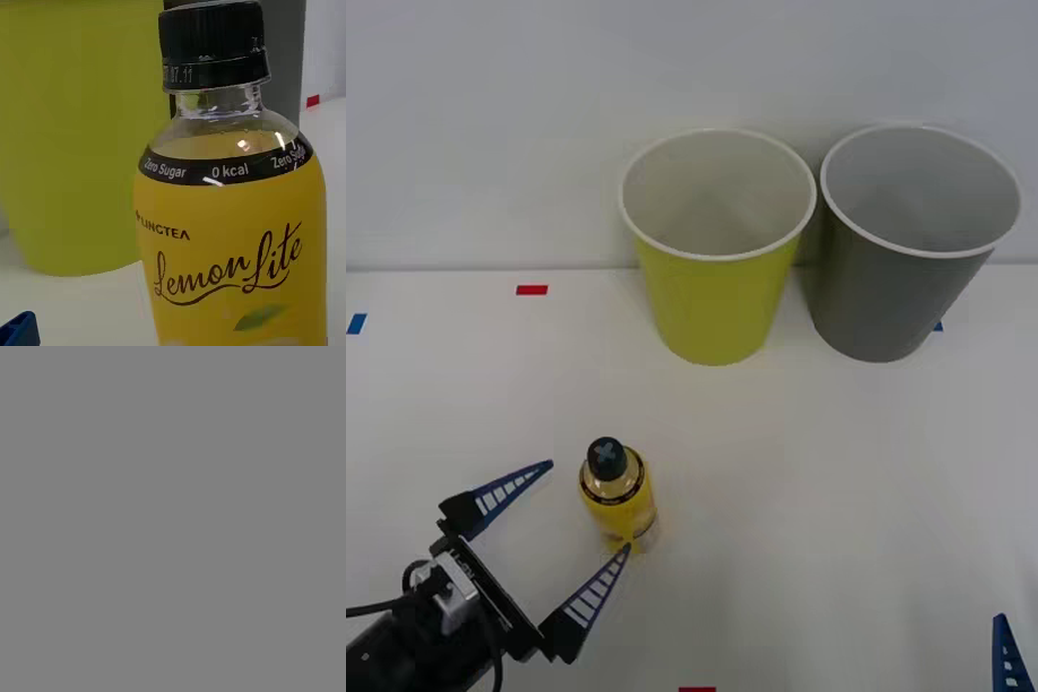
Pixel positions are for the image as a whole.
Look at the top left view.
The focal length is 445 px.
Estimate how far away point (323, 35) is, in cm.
81.0
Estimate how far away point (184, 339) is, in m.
0.140
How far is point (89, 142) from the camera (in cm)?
34.4
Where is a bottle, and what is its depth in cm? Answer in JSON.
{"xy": [231, 284], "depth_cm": 12.6}
